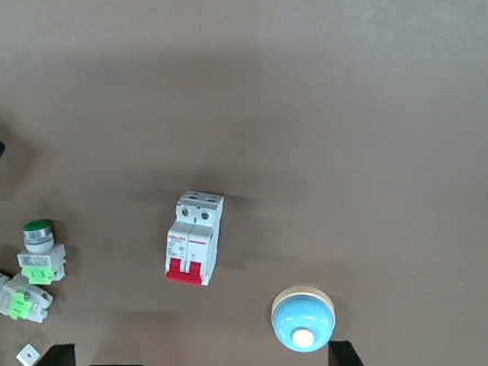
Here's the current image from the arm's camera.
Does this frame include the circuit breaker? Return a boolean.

true

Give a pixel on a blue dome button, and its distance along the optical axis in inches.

(302, 321), 16.0 inches

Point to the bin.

No bin in view, so I can't say.

